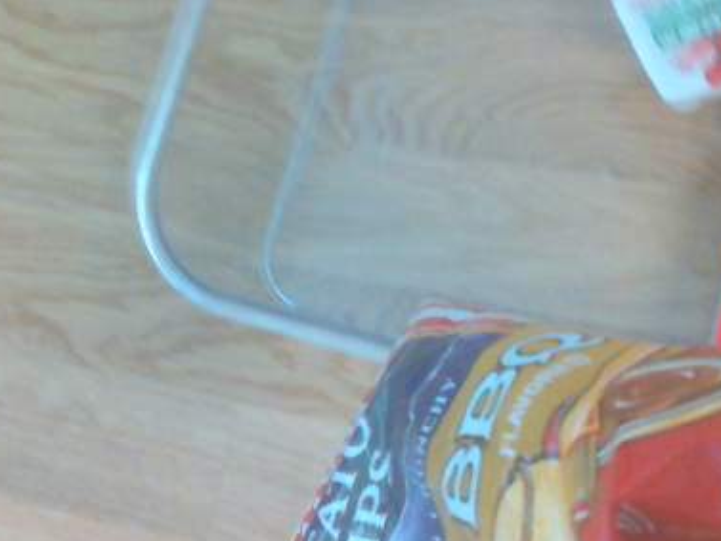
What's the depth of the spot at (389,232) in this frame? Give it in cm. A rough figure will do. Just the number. 41
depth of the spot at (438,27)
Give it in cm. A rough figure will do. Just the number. 43
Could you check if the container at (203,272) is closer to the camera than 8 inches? no
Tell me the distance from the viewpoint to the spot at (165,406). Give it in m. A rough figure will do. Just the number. 0.41
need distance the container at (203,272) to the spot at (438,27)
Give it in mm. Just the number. 126
